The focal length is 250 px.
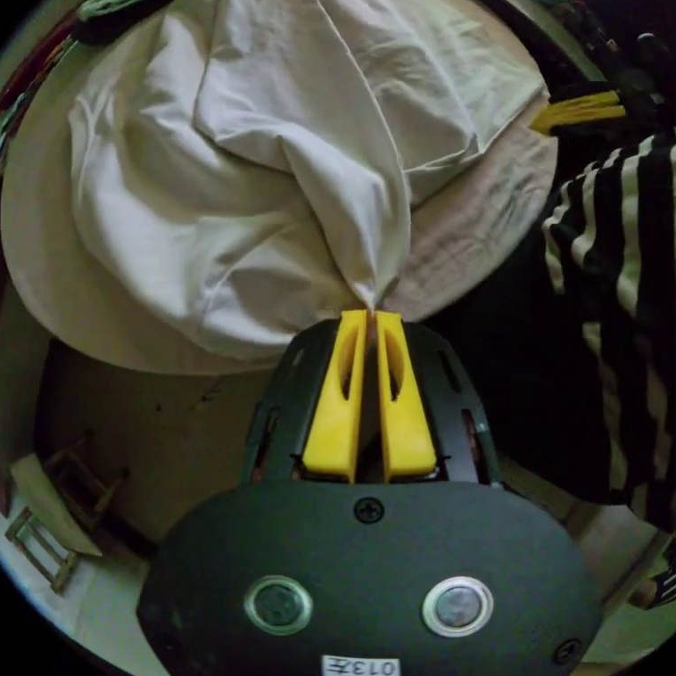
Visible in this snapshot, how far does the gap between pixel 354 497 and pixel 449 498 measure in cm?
2.2

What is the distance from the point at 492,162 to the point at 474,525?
323 millimetres

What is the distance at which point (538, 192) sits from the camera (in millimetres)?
212

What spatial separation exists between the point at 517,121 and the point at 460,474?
41.3 cm

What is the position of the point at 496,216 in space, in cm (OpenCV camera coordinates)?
(16.7, -12.9, 21.1)

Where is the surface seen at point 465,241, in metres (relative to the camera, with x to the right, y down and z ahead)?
(0.123, -0.094, 0.211)

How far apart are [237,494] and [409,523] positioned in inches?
1.61

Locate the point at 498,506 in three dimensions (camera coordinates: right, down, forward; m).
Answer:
(0.035, 0.040, 0.043)

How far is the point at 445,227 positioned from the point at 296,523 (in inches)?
9.54

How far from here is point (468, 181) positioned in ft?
0.666

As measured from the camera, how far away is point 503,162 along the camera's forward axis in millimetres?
204

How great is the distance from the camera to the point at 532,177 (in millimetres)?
210

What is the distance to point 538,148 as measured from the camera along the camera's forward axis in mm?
205

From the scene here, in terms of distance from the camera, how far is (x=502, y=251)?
216 millimetres

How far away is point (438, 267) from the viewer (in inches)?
8.34

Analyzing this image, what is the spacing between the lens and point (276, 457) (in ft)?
0.224

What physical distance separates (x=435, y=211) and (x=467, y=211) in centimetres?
3.8

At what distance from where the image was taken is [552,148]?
0.205 metres
